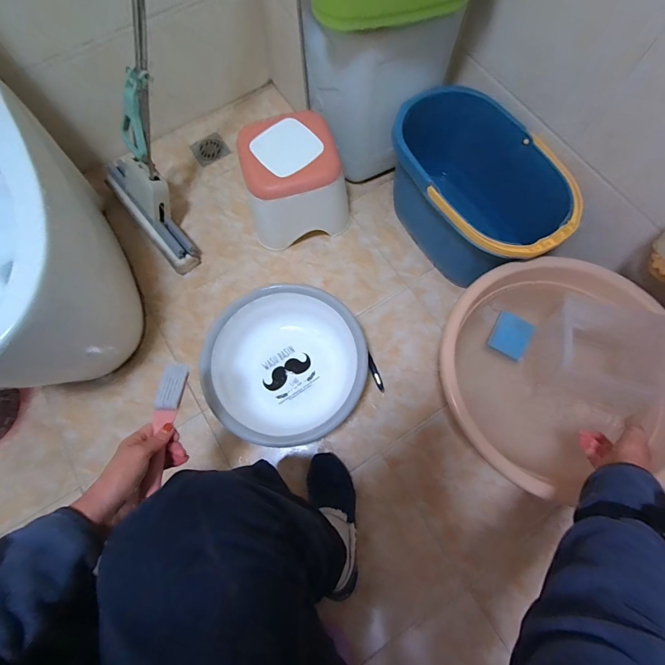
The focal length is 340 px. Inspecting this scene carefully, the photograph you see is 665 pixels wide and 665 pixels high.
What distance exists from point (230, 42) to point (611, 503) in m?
1.303

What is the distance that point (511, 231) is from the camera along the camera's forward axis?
2.856 feet

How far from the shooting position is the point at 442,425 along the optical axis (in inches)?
30.51

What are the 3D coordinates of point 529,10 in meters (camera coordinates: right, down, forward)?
(0.366, -0.598, 0.634)

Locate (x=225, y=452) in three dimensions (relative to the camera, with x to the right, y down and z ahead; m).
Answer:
(-0.240, 0.268, 0.765)

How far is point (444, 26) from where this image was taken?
0.644 meters

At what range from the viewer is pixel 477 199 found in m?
0.881

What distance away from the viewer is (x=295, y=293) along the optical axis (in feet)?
2.552

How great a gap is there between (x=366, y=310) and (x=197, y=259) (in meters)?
0.457

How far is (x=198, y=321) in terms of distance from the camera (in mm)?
872

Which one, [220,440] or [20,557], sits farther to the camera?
[220,440]

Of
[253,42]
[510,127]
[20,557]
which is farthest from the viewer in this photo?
[253,42]

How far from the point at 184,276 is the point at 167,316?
0.397 feet

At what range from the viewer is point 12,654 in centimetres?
30.6

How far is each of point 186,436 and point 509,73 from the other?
3.431 ft

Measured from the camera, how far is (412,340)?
84.2 centimetres

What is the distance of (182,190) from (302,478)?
0.852m

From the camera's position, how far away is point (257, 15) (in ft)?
3.081

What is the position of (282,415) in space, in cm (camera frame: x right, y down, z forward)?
(-11.6, 19.5, 80.2)

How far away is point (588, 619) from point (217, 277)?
0.913 meters

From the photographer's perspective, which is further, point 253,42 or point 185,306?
point 253,42

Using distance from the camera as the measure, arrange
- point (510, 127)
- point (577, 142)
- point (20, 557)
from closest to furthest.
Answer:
point (20, 557)
point (577, 142)
point (510, 127)

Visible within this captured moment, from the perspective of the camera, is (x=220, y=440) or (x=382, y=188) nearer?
(x=220, y=440)
